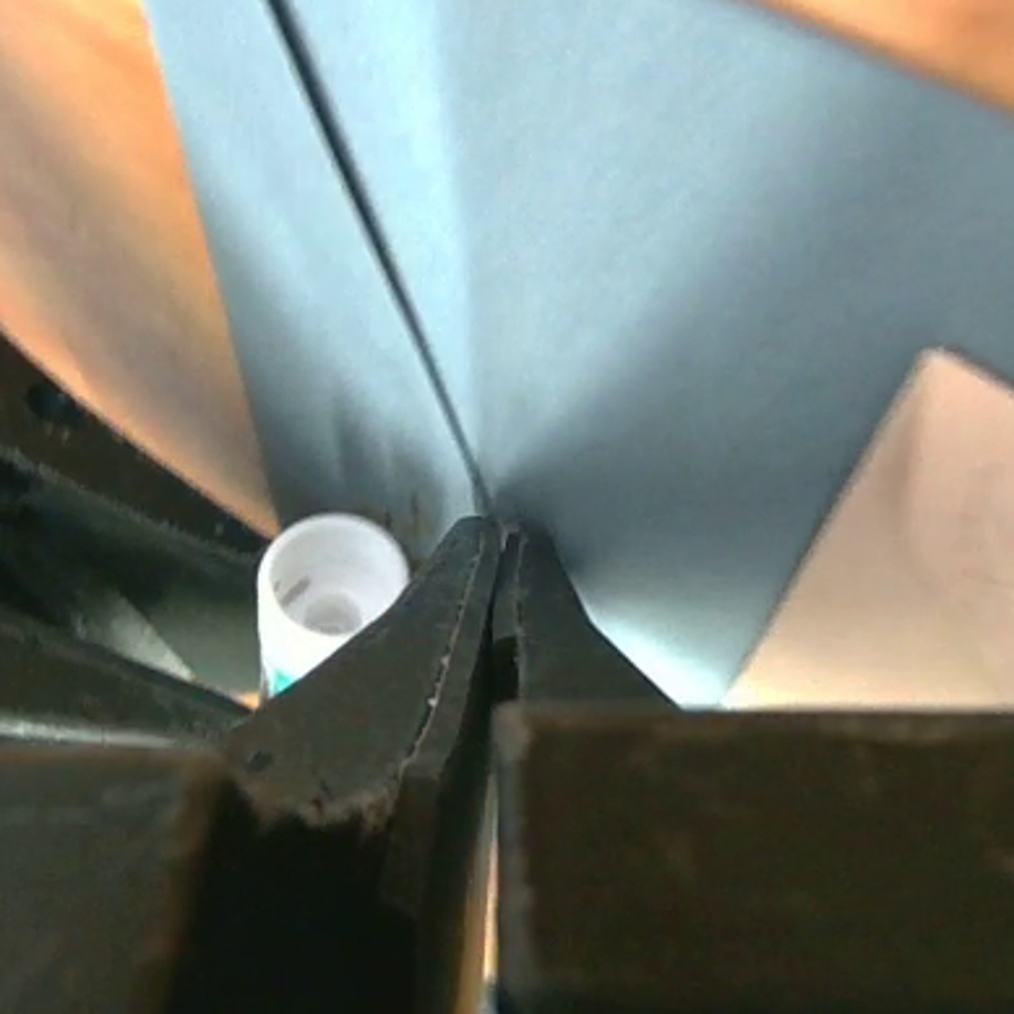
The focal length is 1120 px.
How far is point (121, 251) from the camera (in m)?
0.177
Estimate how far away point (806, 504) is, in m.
0.107
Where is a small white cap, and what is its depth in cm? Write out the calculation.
Position in the image: (334, 564)
Edges: (259, 631), (385, 530)
Span in the image = √((385 − 259)² + (631 − 530)²) = 161 px
Real span ≈ 2.1 cm
Distance = focal length × real span / span in the image = 1120 × 2.1 / 161 = 14.6 cm
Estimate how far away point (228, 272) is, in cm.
15.5
